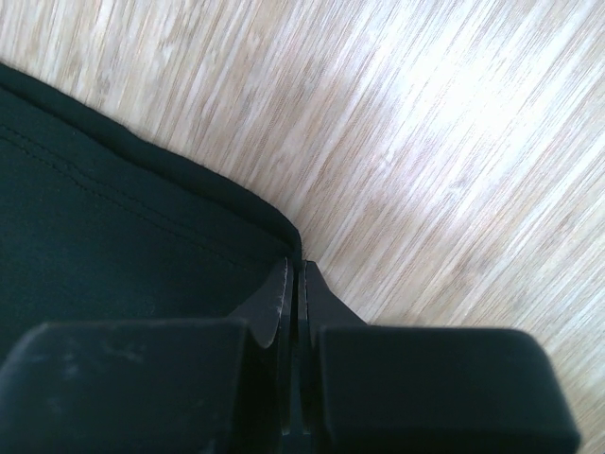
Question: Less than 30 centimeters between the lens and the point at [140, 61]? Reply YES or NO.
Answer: YES.

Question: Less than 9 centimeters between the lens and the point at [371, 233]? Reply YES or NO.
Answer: NO.

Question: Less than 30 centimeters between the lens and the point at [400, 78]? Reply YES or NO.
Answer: YES.

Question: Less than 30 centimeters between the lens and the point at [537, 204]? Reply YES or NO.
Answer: YES.

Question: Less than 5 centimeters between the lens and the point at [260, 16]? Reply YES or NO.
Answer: NO.

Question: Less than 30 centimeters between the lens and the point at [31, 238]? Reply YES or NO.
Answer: YES.

